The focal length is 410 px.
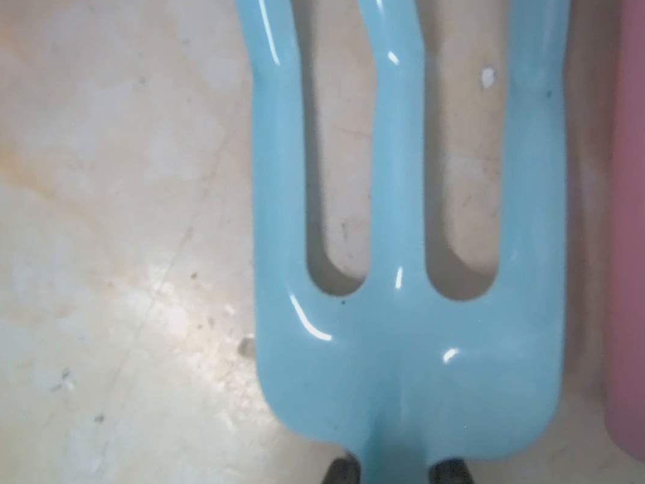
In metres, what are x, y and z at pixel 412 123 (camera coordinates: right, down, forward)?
(0.019, -0.023, 0.083)

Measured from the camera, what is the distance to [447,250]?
0.087 metres

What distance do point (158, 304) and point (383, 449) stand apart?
0.192 feet

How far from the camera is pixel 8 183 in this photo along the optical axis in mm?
105

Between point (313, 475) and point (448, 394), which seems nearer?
point (448, 394)

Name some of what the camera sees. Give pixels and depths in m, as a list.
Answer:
- light-blue three-pronged toy fork (407, 349): 0.082 m

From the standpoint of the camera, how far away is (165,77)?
0.096 metres

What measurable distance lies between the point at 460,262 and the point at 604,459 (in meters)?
0.056

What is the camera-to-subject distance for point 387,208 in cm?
8.5

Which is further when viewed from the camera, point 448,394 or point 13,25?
point 13,25

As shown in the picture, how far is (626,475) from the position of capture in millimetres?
86

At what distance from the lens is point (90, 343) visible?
0.106m

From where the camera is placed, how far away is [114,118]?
9.9 cm

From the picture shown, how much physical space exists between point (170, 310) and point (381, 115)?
6.3 cm

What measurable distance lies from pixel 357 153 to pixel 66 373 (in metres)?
0.083

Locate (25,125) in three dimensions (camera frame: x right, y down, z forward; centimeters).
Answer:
(-6.3, -2.4, 10.2)

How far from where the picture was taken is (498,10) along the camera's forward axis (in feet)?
0.265
